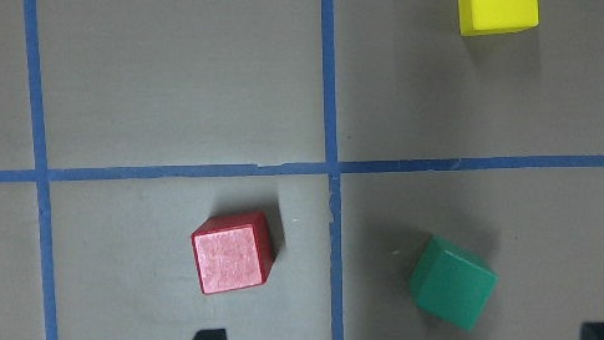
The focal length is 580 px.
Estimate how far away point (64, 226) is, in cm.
47.9
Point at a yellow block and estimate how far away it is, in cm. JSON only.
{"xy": [498, 4], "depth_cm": 42.5}
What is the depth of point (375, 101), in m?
0.479
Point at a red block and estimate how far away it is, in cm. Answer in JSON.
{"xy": [233, 250], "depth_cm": 43.9}
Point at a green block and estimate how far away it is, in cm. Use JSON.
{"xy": [452, 284], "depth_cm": 44.3}
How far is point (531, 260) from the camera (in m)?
0.496
